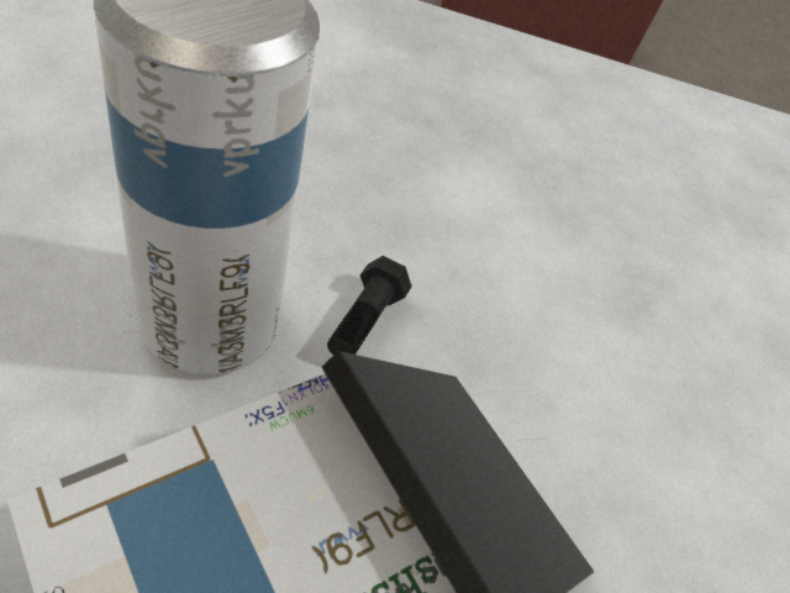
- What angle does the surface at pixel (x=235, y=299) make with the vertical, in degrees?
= 0
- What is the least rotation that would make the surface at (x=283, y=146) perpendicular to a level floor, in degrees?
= 0
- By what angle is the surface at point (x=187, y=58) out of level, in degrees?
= 45
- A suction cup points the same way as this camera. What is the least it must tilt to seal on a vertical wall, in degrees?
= 49
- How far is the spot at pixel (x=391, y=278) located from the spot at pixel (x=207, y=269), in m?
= 0.094
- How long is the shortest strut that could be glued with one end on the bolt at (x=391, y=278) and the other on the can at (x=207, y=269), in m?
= 0.020
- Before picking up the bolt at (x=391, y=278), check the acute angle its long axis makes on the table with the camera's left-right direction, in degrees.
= 65
